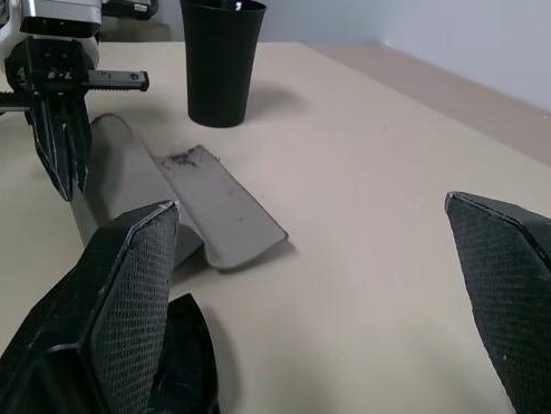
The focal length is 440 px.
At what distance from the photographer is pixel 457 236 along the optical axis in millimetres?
99

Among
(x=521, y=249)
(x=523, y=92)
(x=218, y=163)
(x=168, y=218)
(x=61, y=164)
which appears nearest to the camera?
(x=521, y=249)

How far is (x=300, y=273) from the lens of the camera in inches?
11.10

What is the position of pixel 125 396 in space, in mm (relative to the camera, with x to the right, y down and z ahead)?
(-23, 29, 67)

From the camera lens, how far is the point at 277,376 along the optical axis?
0.712ft

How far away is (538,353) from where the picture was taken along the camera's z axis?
0.227 feet

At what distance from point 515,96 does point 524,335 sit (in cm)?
70.3

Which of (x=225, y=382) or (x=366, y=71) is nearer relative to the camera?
(x=225, y=382)

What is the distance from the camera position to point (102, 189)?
29.4 centimetres

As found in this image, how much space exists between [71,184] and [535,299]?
0.904 ft

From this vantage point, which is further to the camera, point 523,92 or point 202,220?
point 523,92

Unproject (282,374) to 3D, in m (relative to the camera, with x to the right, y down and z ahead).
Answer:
(0.004, 0.082, 0.219)

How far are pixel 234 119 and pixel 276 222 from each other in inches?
7.03

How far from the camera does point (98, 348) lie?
0.199 ft

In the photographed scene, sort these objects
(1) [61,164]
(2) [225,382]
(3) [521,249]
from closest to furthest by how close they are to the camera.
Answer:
(3) [521,249]
(2) [225,382]
(1) [61,164]

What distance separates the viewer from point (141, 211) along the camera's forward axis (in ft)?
0.311

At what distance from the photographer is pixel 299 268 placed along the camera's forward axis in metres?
0.287

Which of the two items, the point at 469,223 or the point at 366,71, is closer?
the point at 469,223

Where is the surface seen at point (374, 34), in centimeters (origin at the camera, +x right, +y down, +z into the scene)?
(19.3, -33.9, 84.8)

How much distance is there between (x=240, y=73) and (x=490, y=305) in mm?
379

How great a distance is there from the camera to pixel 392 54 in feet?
2.745

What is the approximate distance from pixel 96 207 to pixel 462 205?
245 millimetres

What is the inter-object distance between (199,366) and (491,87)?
680mm
